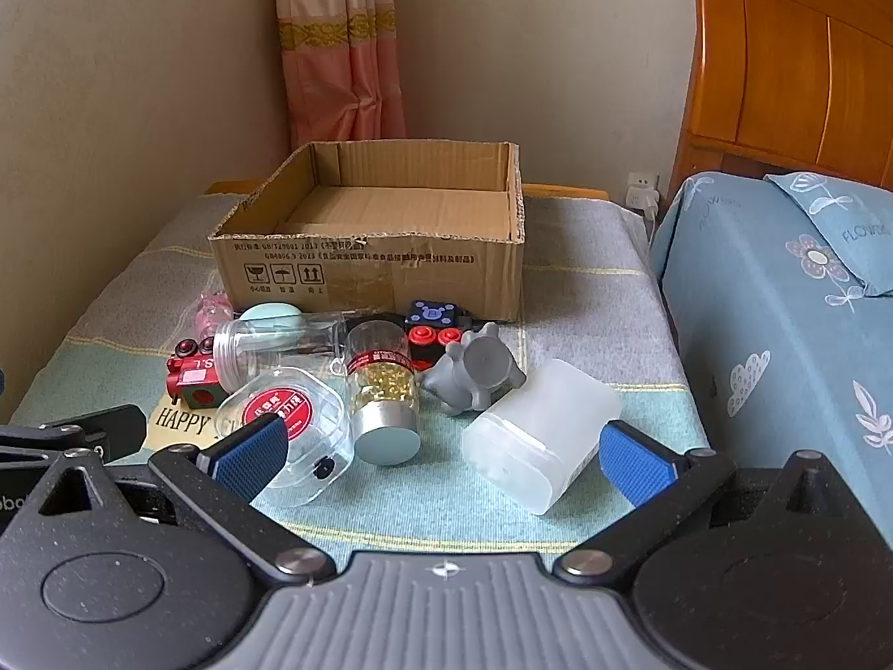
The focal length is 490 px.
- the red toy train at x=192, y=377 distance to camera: 12.1 in
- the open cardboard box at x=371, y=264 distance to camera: 14.2 in
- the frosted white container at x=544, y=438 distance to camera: 10.0 in
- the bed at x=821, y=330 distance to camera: 21.3 in
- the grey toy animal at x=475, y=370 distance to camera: 10.8 in
